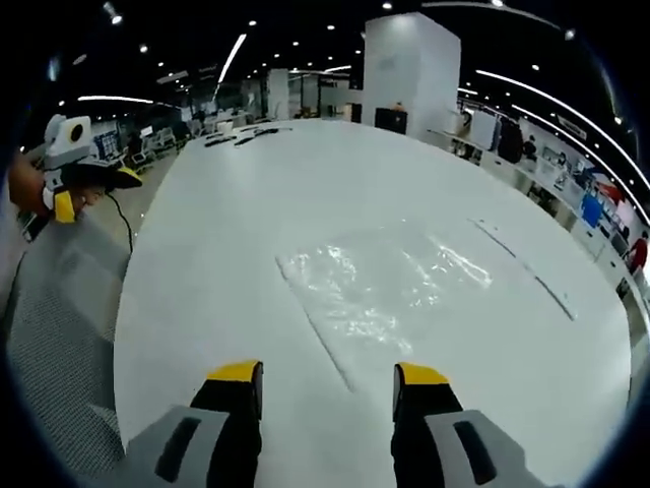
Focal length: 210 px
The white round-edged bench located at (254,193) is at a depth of 14.7 inches.
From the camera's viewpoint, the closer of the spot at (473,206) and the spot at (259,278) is the spot at (259,278).
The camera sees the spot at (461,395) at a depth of 5.1 inches.
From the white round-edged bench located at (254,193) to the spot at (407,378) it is 15.1 inches.
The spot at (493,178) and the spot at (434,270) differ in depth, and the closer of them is the spot at (434,270).
